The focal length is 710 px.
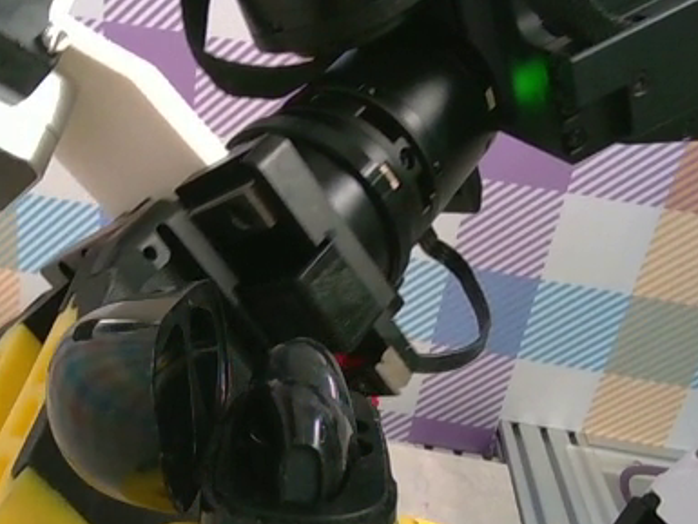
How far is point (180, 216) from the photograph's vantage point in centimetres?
13.7

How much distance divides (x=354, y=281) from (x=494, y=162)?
0.55m

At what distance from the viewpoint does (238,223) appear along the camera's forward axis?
0.14 m

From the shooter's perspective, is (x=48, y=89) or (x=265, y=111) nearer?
(x=48, y=89)

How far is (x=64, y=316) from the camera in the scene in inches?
5.23

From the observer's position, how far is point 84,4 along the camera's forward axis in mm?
630

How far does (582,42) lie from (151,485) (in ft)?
0.55

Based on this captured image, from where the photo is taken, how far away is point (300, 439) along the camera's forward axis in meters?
0.06

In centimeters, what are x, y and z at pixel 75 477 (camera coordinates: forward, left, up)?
(10.7, 4.3, -3.4)

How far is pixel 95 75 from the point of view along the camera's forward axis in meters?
0.15

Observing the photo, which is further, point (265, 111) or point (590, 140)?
point (265, 111)

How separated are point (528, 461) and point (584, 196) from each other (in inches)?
10.16

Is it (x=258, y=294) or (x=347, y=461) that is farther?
(x=258, y=294)

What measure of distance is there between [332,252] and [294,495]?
7.7cm

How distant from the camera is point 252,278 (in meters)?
0.14

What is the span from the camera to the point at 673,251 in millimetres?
691

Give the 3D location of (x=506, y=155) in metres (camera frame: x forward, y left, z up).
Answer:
(0.661, -0.141, 0.095)

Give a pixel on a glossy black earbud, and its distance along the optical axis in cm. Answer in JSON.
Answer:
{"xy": [303, 416], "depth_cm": 6.6}
